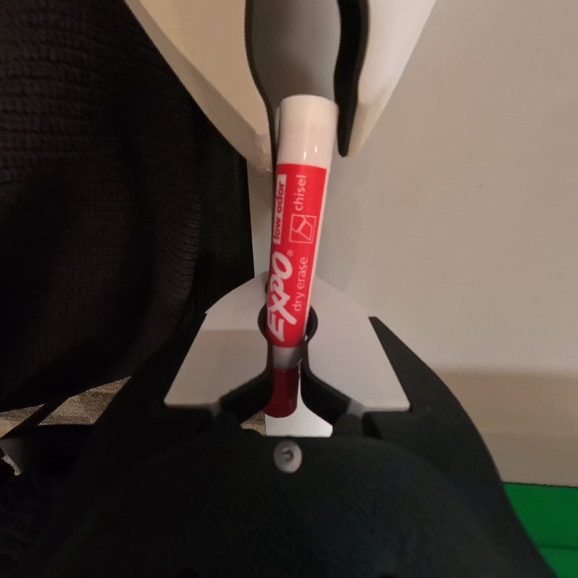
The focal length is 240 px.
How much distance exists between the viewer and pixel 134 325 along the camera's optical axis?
207 millimetres

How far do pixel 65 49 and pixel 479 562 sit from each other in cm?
20.5

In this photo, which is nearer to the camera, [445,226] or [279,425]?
[445,226]

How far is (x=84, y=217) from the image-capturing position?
13.4 centimetres

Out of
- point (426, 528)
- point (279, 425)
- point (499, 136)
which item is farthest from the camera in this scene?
point (279, 425)

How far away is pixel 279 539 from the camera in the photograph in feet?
0.131

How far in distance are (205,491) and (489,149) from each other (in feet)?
0.665

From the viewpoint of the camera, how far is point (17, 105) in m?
0.096

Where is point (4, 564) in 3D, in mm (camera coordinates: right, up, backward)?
(-158, -153, -135)

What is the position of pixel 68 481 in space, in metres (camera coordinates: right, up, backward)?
(-0.045, -0.040, -0.050)

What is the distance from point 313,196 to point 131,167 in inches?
4.91

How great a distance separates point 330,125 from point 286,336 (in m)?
0.070

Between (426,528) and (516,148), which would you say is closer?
(426,528)

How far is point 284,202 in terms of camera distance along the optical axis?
0.077 metres

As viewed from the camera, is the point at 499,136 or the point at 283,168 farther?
the point at 499,136

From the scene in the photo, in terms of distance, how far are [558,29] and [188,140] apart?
20.2 cm

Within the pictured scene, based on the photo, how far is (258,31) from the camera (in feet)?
0.424

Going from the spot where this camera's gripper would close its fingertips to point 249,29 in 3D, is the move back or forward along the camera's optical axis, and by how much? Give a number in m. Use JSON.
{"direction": "back", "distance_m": 0.090}

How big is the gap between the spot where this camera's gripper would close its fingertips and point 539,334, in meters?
0.198

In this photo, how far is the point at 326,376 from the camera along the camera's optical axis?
7.2cm

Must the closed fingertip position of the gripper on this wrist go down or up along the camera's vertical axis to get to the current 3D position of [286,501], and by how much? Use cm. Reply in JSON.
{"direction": "down", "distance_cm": 4.6}

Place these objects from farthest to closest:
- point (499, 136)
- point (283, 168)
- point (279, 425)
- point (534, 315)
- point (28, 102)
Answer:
point (279, 425) → point (534, 315) → point (499, 136) → point (28, 102) → point (283, 168)

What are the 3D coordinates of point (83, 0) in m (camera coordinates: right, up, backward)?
(-0.092, 0.129, -0.108)

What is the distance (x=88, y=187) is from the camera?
128mm

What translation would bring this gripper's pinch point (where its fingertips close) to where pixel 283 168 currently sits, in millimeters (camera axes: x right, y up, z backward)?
(-2, 30, 72)

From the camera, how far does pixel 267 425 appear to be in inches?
9.57

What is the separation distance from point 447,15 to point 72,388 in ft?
1.213
